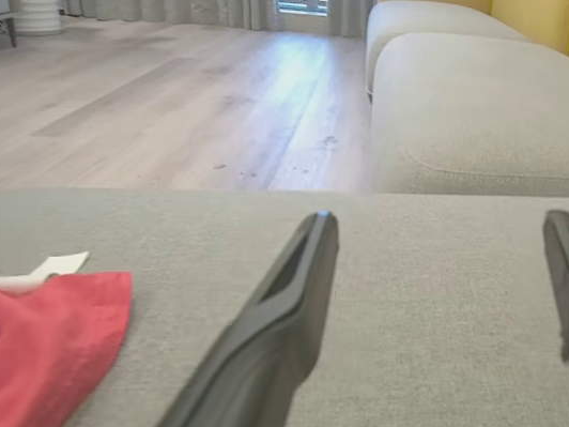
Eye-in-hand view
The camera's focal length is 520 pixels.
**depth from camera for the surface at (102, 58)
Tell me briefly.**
Close to 2730 millimetres.

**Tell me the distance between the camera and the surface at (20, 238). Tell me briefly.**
It's about 419 millimetres away.

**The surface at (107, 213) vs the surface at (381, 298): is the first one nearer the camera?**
No

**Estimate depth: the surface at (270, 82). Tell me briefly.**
Looks like 2371 millimetres.

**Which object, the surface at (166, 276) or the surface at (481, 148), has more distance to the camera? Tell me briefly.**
the surface at (481, 148)

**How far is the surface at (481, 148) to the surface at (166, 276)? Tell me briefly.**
Somewhere around 449 millimetres.

